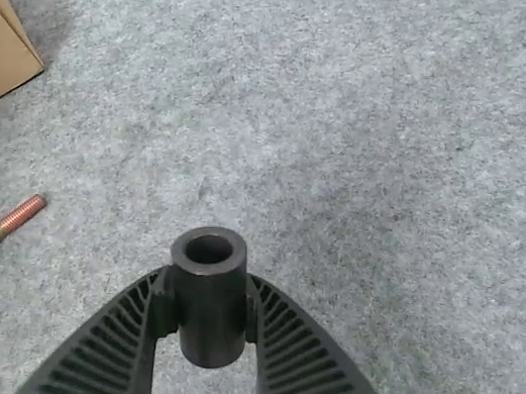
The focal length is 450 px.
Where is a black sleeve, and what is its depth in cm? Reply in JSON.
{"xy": [209, 319], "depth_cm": 12.0}
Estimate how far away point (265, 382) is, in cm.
9.0
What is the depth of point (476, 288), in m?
0.221
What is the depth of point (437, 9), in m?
0.295
